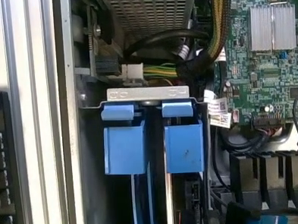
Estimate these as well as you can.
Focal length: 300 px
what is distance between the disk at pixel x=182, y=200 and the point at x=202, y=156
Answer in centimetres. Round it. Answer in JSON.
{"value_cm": 3}

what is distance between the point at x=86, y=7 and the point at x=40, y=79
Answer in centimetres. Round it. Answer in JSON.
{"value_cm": 18}

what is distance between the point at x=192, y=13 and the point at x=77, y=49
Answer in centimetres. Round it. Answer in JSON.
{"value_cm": 16}

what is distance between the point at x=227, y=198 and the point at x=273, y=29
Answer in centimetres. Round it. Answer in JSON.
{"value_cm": 17}

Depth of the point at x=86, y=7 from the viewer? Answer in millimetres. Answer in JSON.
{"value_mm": 178}

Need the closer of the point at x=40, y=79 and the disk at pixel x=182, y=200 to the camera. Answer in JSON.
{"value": "disk at pixel x=182, y=200"}

